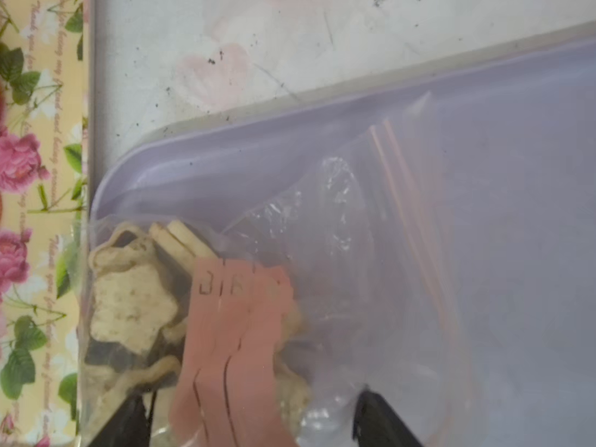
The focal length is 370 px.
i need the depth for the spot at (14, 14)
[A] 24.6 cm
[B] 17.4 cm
B
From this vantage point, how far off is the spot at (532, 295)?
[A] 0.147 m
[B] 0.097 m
A
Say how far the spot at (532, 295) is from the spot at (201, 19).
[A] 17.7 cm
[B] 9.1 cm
A
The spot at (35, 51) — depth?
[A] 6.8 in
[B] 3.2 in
A
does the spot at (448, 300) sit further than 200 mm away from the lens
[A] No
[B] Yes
A
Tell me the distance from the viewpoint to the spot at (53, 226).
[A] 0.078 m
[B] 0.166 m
B
